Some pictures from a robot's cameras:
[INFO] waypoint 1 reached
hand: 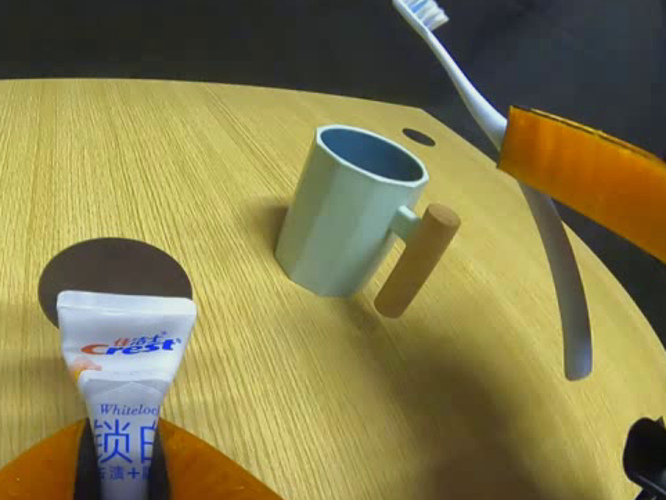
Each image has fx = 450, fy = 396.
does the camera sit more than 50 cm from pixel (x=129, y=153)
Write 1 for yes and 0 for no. 0
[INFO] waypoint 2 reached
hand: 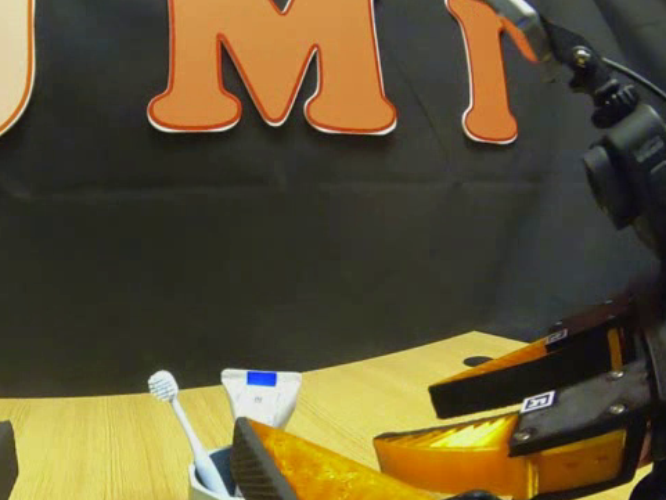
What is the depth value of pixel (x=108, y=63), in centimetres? roughly 45.9 cm
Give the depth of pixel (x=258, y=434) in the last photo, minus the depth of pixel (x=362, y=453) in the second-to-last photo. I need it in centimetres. -6.9 cm
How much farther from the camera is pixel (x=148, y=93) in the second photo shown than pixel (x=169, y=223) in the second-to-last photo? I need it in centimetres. 21.6 cm
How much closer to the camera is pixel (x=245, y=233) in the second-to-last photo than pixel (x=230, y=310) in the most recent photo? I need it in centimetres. 31.6 cm
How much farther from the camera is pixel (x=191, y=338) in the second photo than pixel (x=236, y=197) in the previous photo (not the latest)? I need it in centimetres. 26.1 cm
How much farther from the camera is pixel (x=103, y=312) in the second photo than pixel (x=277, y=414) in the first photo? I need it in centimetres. 32.1 cm
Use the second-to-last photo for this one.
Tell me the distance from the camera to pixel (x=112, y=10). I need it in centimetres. roughly 38.7 cm
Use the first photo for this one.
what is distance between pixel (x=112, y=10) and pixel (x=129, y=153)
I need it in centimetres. roughly 23.4 cm
